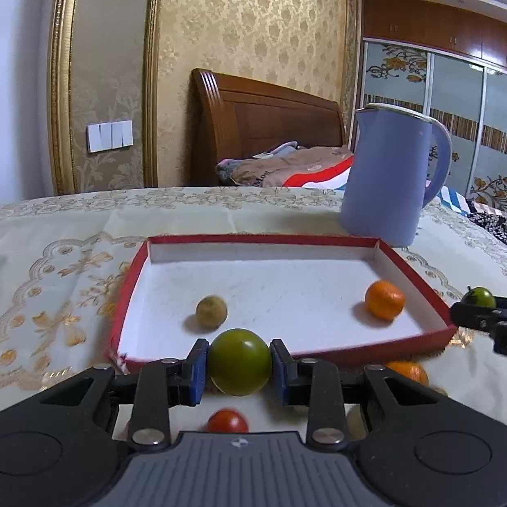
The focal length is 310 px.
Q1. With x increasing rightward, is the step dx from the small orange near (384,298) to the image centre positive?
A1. no

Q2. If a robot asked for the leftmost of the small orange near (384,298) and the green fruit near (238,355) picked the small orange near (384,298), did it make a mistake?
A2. yes

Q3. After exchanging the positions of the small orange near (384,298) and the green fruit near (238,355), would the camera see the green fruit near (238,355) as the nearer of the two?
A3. no

